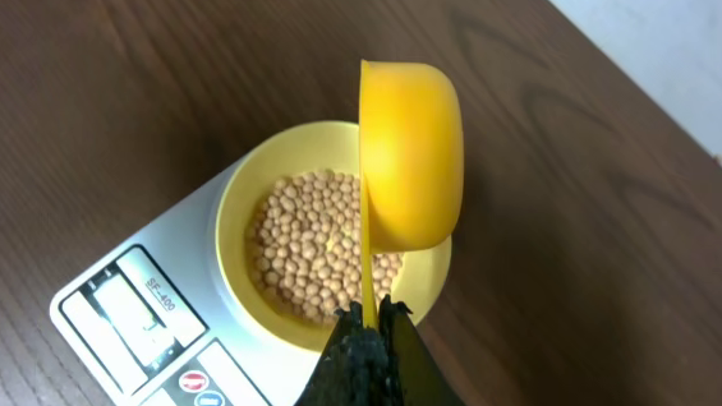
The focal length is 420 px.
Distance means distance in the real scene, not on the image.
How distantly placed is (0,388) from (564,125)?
439 mm

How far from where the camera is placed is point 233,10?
0.329 meters

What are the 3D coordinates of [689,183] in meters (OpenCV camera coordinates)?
(0.303, -0.018, 0.379)

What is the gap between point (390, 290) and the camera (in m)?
0.244

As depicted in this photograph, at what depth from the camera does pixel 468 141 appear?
340mm

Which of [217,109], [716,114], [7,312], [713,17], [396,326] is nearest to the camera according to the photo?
[396,326]

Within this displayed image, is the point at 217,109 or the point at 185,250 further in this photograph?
the point at 217,109

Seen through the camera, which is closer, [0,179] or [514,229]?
[0,179]

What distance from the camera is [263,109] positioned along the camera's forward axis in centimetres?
31.1

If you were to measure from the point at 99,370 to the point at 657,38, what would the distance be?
19.37 inches

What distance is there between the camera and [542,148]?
35.4 centimetres

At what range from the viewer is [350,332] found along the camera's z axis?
0.088 m

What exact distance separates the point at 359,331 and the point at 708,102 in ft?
1.424

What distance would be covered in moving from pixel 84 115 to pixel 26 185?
0.058 metres

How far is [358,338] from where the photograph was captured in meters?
0.085

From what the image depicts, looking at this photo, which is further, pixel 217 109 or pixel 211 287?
pixel 217 109

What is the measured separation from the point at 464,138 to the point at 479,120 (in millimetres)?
24

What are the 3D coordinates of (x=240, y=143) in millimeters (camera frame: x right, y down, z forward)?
(-87, -43, 299)

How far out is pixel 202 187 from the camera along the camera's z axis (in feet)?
0.853

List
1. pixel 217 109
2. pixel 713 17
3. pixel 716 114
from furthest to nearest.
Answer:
pixel 716 114
pixel 713 17
pixel 217 109

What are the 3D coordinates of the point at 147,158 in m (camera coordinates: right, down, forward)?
(-0.146, -0.030, 0.282)

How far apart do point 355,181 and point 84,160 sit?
18.2 centimetres

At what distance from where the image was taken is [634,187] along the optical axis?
36.3 centimetres
